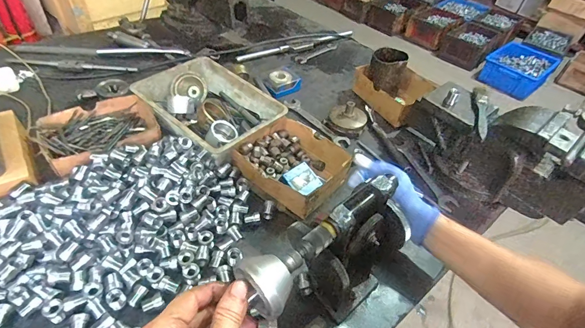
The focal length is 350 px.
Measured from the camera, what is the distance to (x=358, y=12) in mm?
2696

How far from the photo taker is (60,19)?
1931 mm

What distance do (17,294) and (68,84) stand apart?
46.4 cm

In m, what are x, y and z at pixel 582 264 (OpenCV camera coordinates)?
(1.027, 0.357, 1.227)

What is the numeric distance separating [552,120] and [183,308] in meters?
0.577

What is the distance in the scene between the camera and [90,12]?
186.1 cm

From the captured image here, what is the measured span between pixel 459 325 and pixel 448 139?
70.6cm

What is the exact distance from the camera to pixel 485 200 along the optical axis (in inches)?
23.57

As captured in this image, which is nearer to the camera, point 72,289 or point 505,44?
point 72,289

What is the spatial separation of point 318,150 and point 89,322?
409 mm

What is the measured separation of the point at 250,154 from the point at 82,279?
0.291 m

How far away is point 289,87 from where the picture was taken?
0.773m

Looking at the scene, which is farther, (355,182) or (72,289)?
(355,182)

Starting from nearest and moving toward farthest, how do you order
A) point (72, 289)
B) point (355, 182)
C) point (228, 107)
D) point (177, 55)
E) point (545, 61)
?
point (72, 289)
point (355, 182)
point (228, 107)
point (177, 55)
point (545, 61)

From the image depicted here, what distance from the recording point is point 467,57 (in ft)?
7.881

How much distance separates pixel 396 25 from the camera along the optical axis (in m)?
2.634

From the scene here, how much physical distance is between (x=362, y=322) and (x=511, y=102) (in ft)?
7.274

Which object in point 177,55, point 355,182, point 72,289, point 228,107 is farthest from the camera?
point 177,55

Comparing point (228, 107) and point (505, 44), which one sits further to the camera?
point (505, 44)

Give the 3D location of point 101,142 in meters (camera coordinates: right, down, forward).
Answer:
(-0.322, -0.036, 0.584)

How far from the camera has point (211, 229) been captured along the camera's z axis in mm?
489

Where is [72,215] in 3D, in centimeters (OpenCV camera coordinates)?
(-28.4, 6.7, 44.8)

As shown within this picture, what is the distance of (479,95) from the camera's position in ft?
2.038
